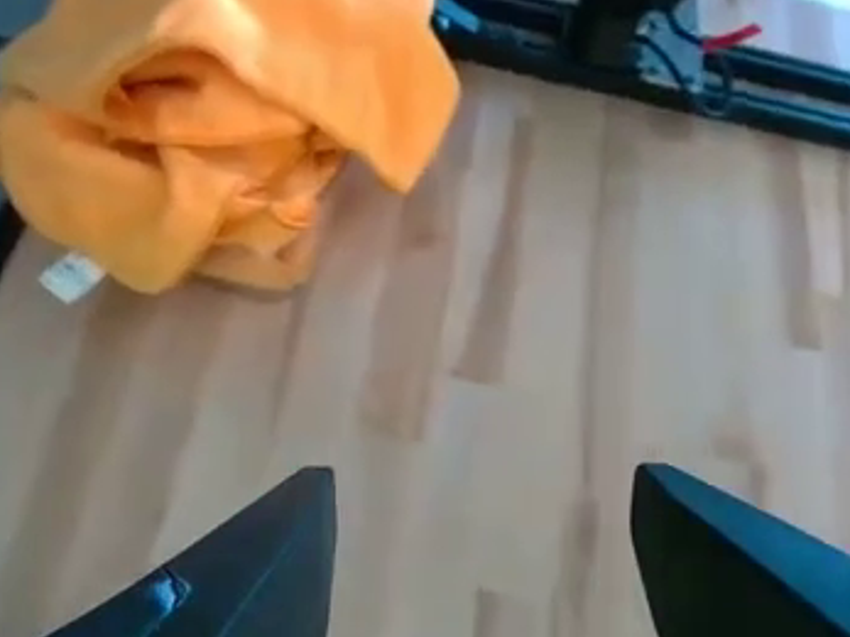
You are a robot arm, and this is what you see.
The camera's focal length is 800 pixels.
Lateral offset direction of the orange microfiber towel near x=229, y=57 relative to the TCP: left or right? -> left
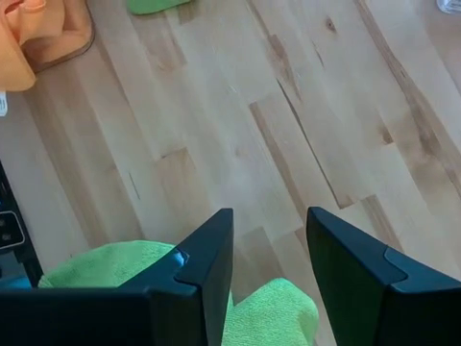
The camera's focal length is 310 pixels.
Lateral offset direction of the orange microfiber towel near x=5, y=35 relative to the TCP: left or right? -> left
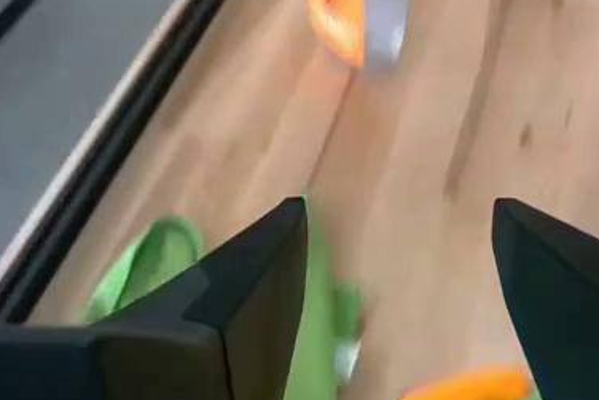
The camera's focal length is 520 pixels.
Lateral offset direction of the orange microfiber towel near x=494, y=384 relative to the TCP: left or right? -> right
